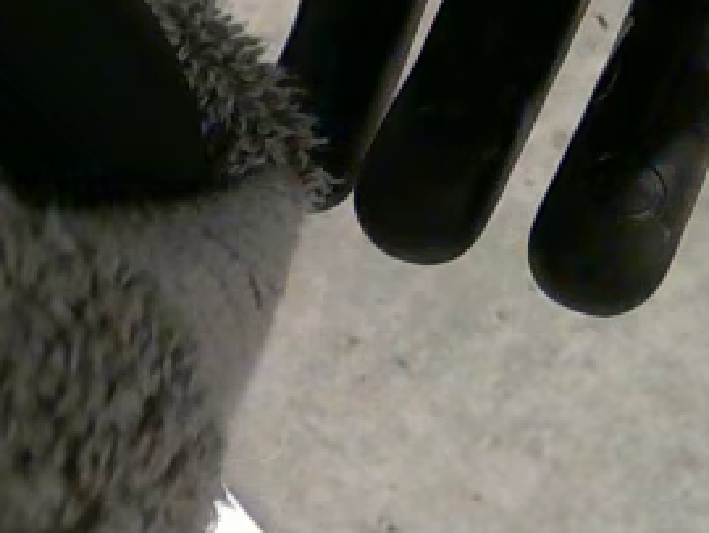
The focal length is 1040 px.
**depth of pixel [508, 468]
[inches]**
approximately 27.8 inches

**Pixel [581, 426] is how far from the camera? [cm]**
approximately 68.9 centimeters

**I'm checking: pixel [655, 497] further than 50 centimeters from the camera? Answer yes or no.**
yes

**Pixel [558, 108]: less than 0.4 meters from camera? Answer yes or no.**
no

